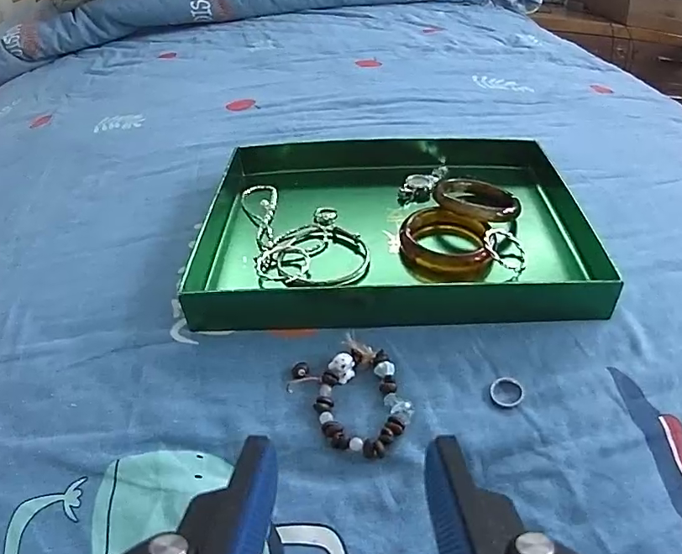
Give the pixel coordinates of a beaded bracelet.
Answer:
(359, 405)

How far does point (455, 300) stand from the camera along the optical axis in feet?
1.06

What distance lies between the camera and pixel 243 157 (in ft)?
1.62

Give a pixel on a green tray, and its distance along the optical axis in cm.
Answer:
(223,308), 33.0 cm

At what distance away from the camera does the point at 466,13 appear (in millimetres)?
1180

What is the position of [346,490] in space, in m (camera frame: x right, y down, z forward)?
(0.003, 0.112, 0.256)

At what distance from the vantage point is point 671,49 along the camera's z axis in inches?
59.25

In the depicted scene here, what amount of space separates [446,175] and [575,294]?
0.21 m

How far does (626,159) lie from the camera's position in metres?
0.52

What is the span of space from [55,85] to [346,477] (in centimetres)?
104.5

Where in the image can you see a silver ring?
(506, 393)

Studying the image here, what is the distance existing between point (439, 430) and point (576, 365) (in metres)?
0.10

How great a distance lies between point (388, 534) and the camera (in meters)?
0.24

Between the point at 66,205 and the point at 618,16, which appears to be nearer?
the point at 66,205

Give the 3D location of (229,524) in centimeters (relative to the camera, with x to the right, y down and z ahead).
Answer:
(-2.0, 4.4, 8.3)

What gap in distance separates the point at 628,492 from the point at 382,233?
269 millimetres

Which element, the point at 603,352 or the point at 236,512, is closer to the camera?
the point at 236,512

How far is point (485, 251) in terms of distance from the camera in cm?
37.2

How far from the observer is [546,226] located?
1.382 feet

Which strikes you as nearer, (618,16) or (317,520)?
(317,520)
